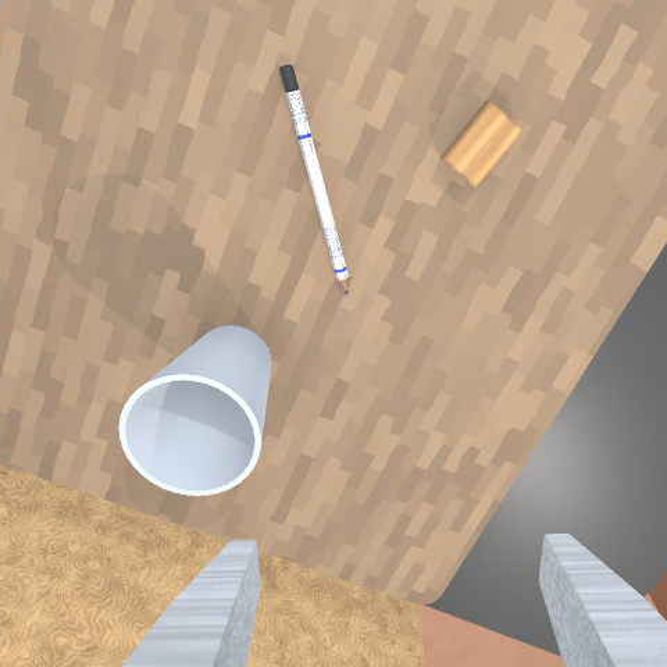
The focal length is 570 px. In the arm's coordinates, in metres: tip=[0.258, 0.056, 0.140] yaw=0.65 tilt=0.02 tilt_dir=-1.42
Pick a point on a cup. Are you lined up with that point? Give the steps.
Cup: pixel (199, 417)
Going straight down, the gripper lands at: (384, 287)
Gap right in the picture ≈ -0.108 m
Gap up in the picture ≈ -0.068 m
Picture right, in the arm's axes = (cos(yaw), sin(yaw)) = (cos(0.65), sin(0.65)) = (0.796, 0.605)
Picture up, in the arm's axes = (-sin(yaw), cos(yaw)) = (-0.605, 0.796)
Move = gap right × picture right + gap up × picture up = -0.108 × (0.796, 0.605) + (-0.068) × (-0.605, 0.796) = (-0.045, -0.119) m
Goal = tip + move = (0.258, 0.056) + (-0.045, -0.119) = (0.213, -0.063) m
Distance to move = √((-0.045)² + (-0.119)²) = 0.127 m
Lined up (within 0.02 m)? 0.127 ≥ 0.02, so no
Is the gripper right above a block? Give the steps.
Block: pixel (481, 143)
Going straight down, the gripper lands at: (384, 287)
Gap right in the picture ≈ 0.050 m
Gap up in the picture ≈ 0.084 m
Picture right, in the arm's axes = (cos(yaw), sin(yaw)) = (cos(0.65), sin(0.65)) = (0.796, 0.605)
Picture up, in the arm's axes = (-sin(yaw), cos(yaw)) = (-0.605, 0.796)
Move = gap right × picture right + gap up × picture up = 0.050 × (0.796, 0.605) + 0.084 × (-0.605, 0.796) = (-0.011, 0.097) m
Goal = tip + move = (0.258, 0.056) + (-0.011, 0.097) = (0.247, 0.153) m
Distance to move = √((-0.011)² + 0.097²) = 0.098 m
Lined up (within 0.02 m)? 0.098 ≥ 0.02, so no
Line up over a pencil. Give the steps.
Pencil: pixel (314, 173)
Going straight down, the gripper lands at: (384, 287)
Gap right in the picture ≈ -0.039 m
Gap up in the picture ≈ 0.067 m
Picture right, in the arm's axes = (cos(yaw), sin(yaw)) = (cos(0.65), sin(0.65)) = (0.796, 0.605)
Picture up, in the arm's axes = (-sin(yaw), cos(yaw)) = (-0.605, 0.796)
Move = gap right × picture right + gap up × picture up = -0.039 × (0.796, 0.605) + 0.067 × (-0.605, 0.796) = (-0.072, 0.030) m
Goal = tip + move = (0.258, 0.056) + (-0.072, 0.030) = (0.186, 0.086) m
Distance to move = √((-0.072)² + 0.030²) = 0.078 m
Lined up already (within 0.02 m)? 0.078 ≥ 0.02, so no
